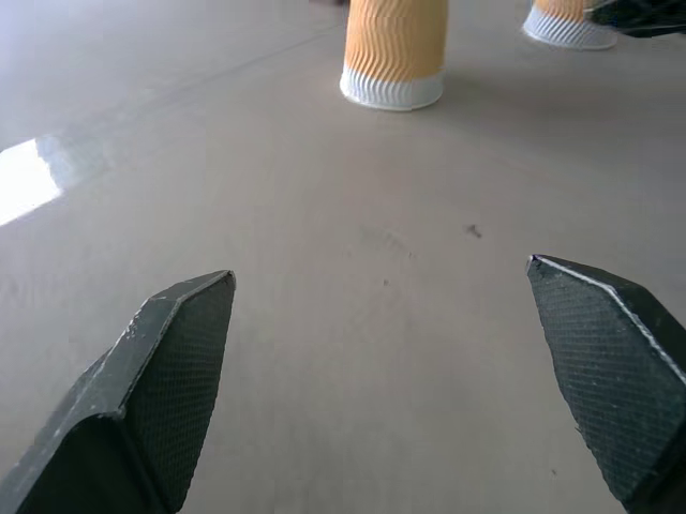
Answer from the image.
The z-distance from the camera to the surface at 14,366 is 0.155 meters.
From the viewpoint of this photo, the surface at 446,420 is 0.137 meters away.
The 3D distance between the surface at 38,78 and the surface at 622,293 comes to 0.381 meters.
